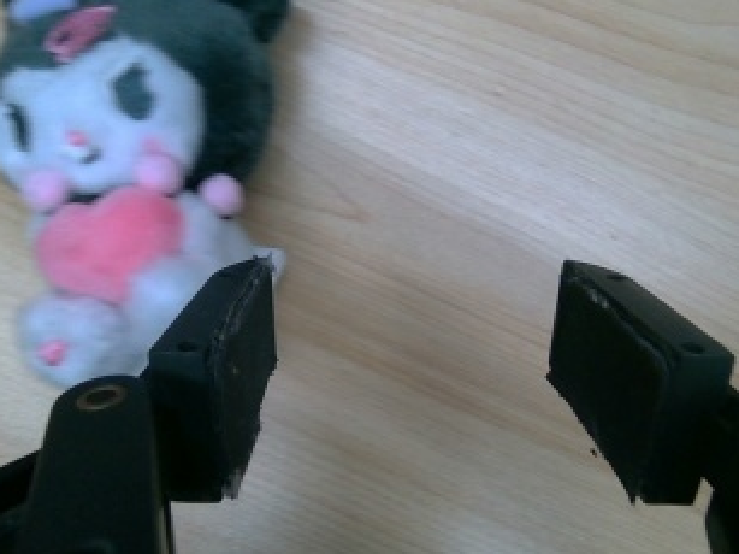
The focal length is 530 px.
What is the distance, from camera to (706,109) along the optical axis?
0.172 m

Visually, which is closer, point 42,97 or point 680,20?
point 42,97

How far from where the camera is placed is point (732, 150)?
17.1 cm

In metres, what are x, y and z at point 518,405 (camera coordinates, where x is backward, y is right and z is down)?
(-0.159, 0.046, 0.039)

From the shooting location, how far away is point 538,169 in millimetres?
168

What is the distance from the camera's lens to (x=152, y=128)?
0.116m

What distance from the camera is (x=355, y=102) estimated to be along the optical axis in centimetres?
16.8

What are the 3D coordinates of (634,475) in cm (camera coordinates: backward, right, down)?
(-7.6, 3.9, 2.9)

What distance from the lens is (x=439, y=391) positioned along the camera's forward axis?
15.9 centimetres

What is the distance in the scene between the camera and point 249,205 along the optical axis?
0.163m

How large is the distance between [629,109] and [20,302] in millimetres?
201

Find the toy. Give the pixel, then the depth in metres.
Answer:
[121,172], 0.118 metres

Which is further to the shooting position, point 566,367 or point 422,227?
point 422,227

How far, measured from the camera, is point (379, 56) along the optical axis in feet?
0.557

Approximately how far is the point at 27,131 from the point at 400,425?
123mm

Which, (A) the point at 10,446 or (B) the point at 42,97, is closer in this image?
(B) the point at 42,97

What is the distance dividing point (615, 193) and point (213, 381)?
0.480ft

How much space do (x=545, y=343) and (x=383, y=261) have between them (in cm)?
5.6
